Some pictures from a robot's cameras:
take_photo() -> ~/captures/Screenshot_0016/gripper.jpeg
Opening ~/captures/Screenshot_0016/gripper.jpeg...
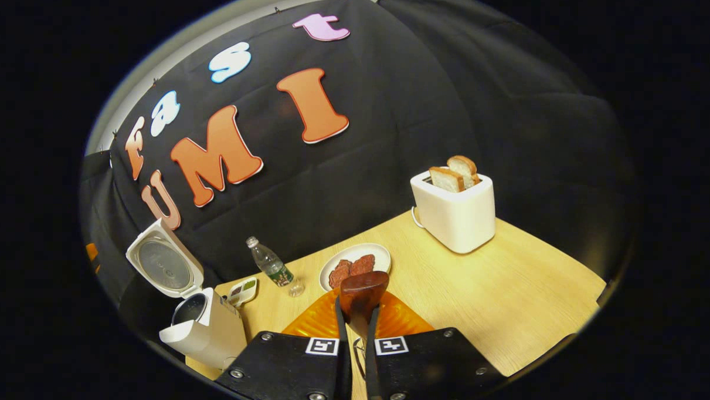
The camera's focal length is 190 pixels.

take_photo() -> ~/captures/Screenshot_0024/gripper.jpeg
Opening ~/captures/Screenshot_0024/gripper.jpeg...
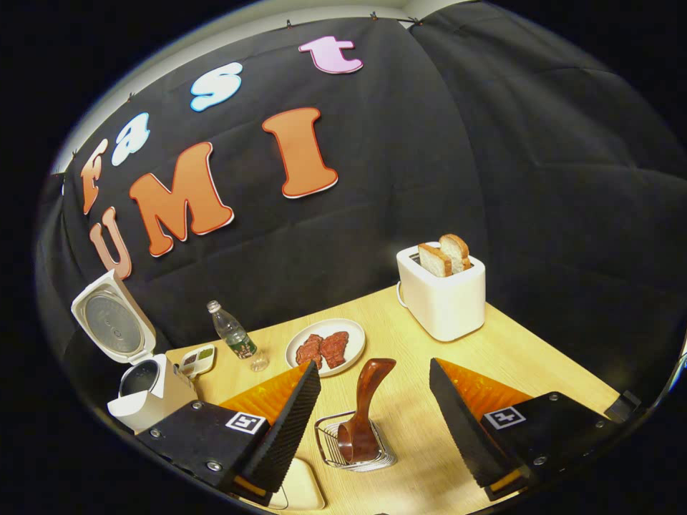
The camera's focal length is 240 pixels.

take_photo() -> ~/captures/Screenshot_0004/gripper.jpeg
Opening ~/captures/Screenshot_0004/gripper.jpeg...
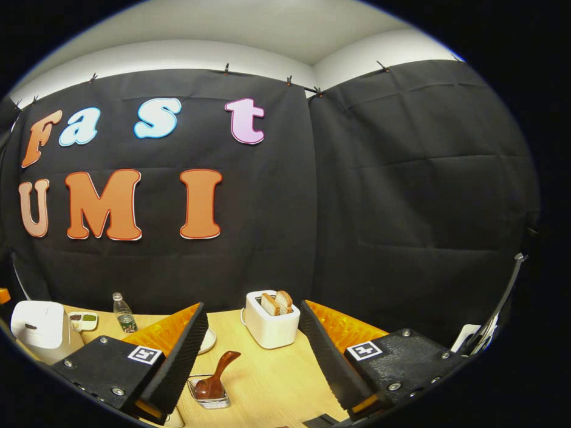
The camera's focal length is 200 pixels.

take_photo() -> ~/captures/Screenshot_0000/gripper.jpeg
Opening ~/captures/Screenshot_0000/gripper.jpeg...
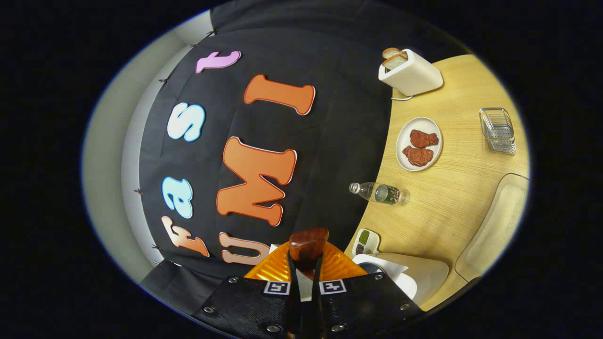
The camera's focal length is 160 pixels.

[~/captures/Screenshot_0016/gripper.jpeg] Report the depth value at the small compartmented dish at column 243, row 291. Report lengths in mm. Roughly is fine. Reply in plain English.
I'd say 531 mm.

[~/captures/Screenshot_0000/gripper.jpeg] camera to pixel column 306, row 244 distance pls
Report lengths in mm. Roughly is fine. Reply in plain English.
89 mm from the camera.

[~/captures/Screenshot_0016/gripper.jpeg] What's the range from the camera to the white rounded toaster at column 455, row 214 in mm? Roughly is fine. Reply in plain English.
Maybe 304 mm.

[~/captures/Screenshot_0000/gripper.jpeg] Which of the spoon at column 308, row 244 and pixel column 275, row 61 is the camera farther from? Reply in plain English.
Pixel column 275, row 61 lies farther out.

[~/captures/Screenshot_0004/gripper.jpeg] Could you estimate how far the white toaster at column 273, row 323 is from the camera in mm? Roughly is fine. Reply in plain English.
The white toaster at column 273, row 323 sits about 444 mm away.

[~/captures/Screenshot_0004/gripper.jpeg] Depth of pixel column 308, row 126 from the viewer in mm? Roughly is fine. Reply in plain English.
Somewhere near 958 mm.

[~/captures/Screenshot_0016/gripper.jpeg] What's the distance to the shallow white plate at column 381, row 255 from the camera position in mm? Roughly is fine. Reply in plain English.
The depth is 466 mm.

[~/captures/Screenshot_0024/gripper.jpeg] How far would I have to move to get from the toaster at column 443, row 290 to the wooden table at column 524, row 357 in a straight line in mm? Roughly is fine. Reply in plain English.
Straight line: 211 mm.

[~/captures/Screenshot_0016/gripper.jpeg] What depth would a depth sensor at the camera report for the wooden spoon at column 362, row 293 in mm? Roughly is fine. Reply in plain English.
Around 95 mm.

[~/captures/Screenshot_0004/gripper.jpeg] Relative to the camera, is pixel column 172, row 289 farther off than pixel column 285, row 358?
Yes

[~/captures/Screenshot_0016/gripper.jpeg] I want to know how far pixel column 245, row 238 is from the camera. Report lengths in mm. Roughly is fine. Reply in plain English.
Close to 644 mm.

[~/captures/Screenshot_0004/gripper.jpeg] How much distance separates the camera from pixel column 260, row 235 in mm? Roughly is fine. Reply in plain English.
Maybe 819 mm.

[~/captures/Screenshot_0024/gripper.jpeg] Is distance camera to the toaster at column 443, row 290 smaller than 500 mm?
Yes

